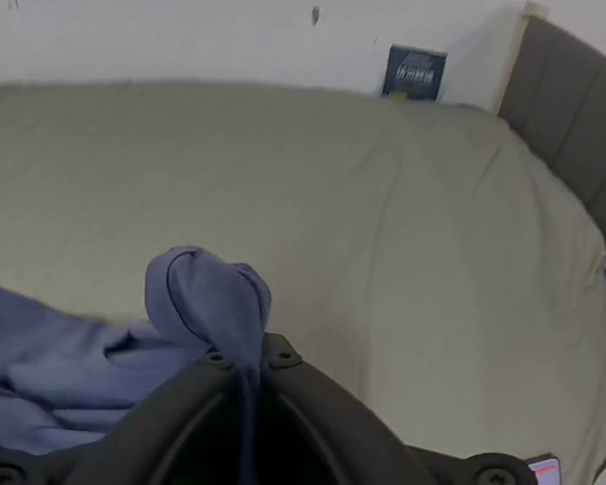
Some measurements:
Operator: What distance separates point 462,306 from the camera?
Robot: 45.5 centimetres
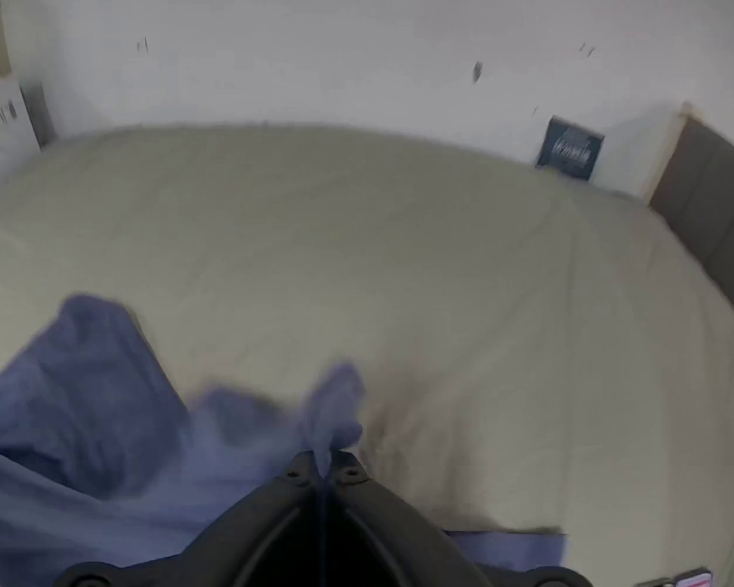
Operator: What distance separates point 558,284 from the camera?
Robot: 40.3 centimetres
